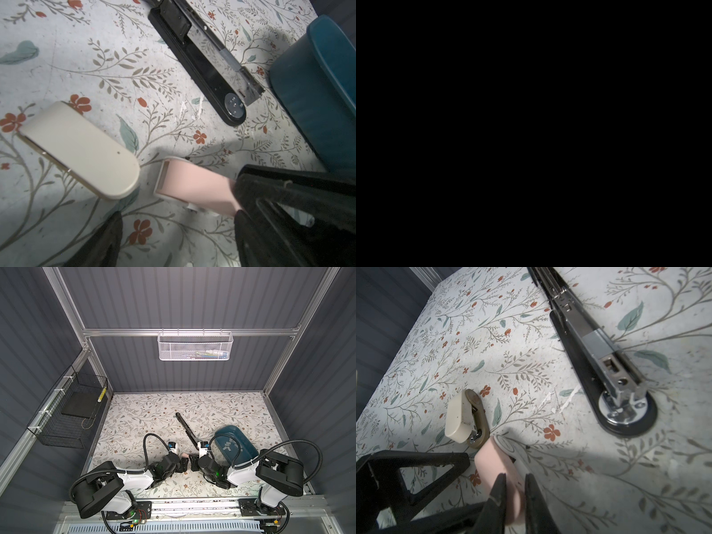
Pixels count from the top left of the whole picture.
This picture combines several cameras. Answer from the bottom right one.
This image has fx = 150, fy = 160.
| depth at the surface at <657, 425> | 4.3 inches |
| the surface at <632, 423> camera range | 4.2 inches |
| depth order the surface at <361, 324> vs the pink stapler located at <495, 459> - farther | the surface at <361, 324> |
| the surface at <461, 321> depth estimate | 12.3 inches |
